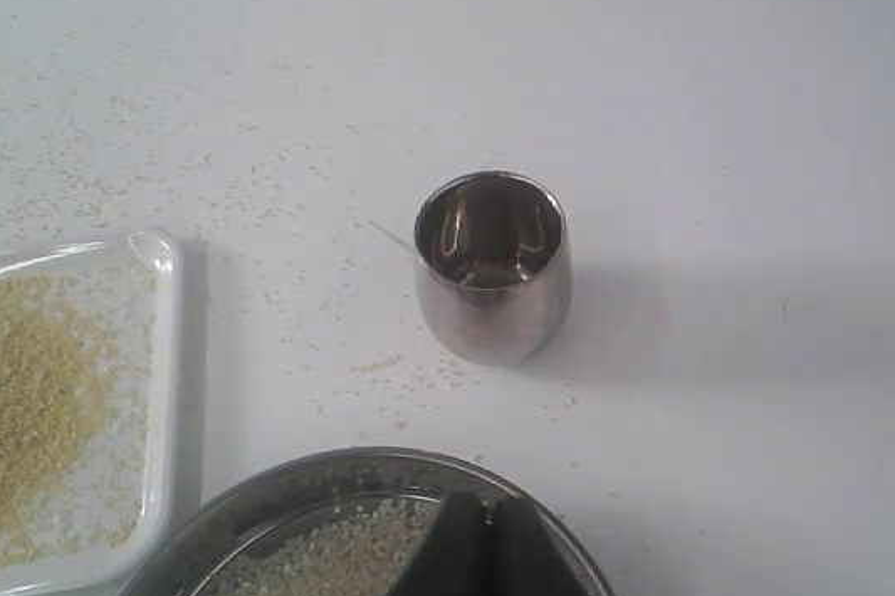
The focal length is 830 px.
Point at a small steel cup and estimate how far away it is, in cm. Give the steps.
Location: (491, 230)
Edge pixels: (492, 172), (492, 365)
Span in the image = 365 - 172 = 193 px
Real span ≈ 9.2 cm
Distance from the camera = focal length × real span / span in the image = 830 × 9.2 / 193 = 39.6 cm
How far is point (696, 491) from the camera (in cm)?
37.6
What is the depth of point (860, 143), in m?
0.474
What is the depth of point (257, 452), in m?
0.402
